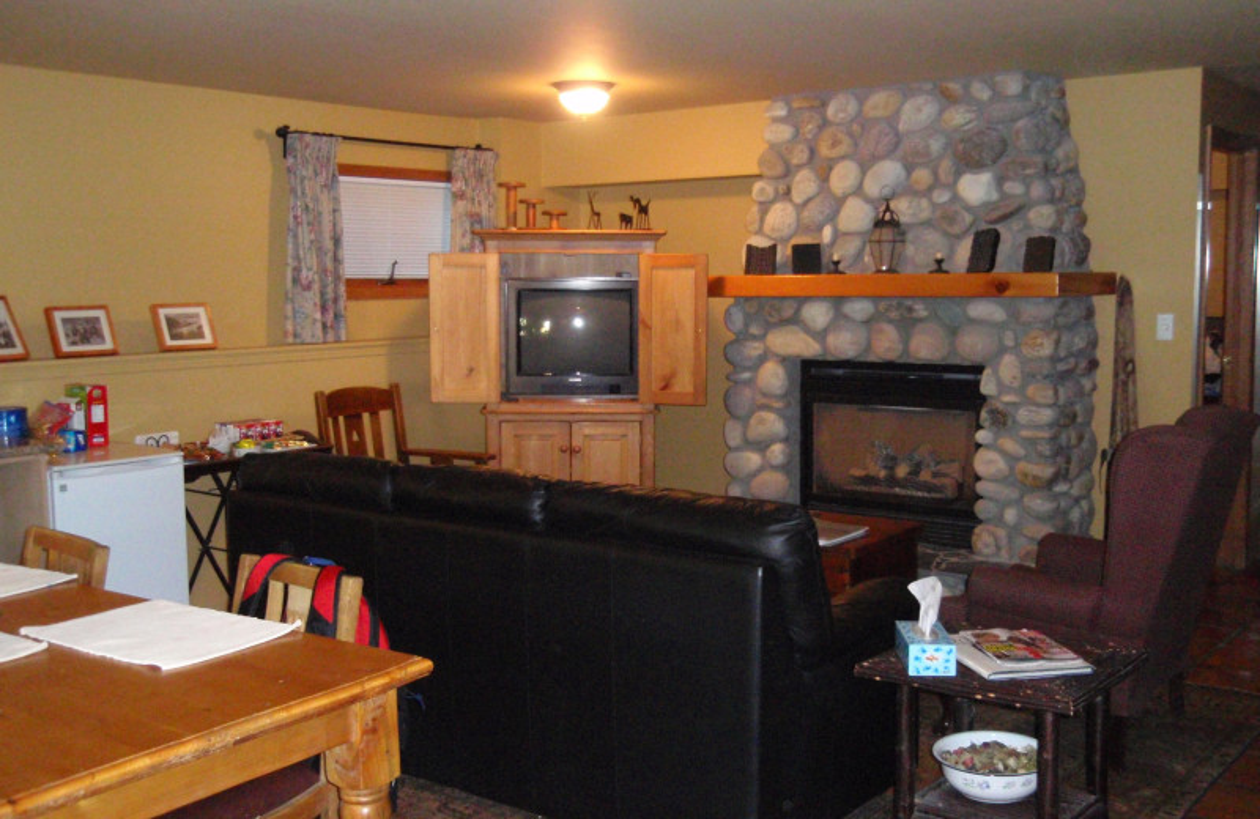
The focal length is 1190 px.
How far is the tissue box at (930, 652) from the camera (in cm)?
266.0
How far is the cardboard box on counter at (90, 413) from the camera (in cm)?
473.4
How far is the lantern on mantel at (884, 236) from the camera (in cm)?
558.6
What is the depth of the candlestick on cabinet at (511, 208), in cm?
632.4
